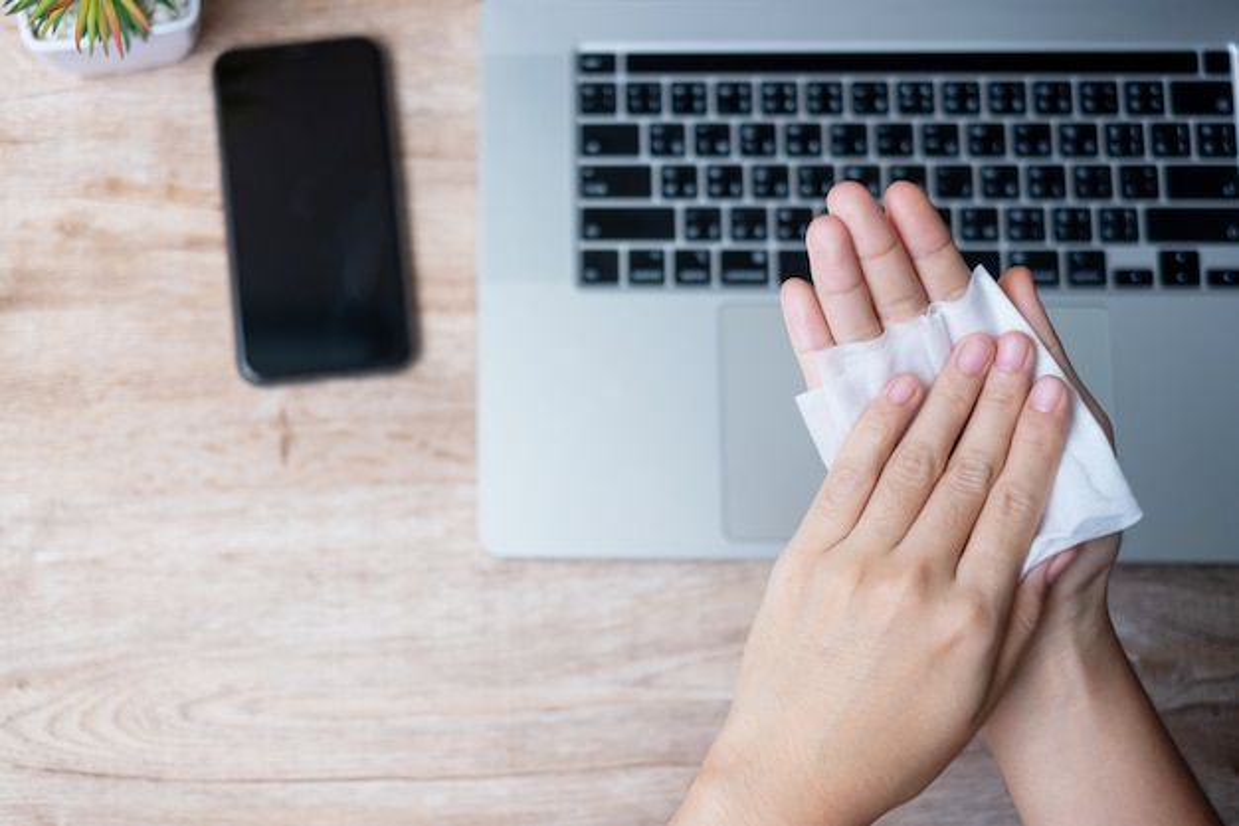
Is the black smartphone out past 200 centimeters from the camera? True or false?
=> false
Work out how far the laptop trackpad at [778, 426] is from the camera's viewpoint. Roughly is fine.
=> The depth is 77 centimeters.
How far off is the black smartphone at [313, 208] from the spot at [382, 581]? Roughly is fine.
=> Straight line: 16 centimeters.
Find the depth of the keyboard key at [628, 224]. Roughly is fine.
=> Estimated at 78 centimeters.
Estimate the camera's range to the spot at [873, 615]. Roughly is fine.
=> 70 centimeters.
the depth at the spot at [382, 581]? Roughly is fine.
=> It's roughly 77 centimeters from the lens.
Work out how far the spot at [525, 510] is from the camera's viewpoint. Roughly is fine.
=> Estimated at 76 centimeters.
